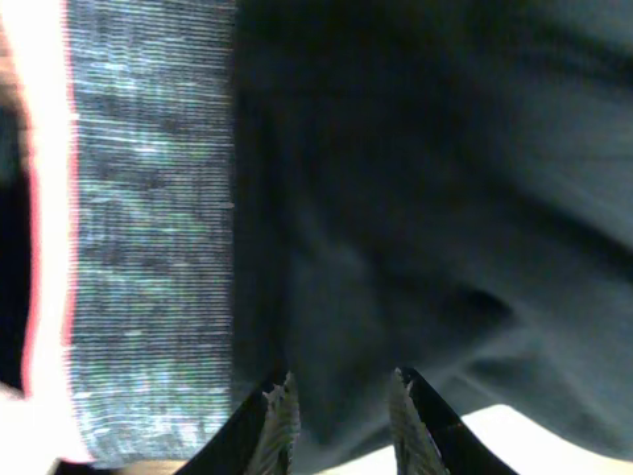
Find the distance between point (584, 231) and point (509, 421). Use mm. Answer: 65
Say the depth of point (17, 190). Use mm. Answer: 139
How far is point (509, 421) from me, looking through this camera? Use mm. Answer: 133
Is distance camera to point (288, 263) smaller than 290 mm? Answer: yes
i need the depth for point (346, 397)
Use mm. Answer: 126
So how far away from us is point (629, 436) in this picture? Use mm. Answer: 123
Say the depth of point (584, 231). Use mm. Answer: 117
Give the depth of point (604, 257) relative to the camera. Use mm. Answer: 118
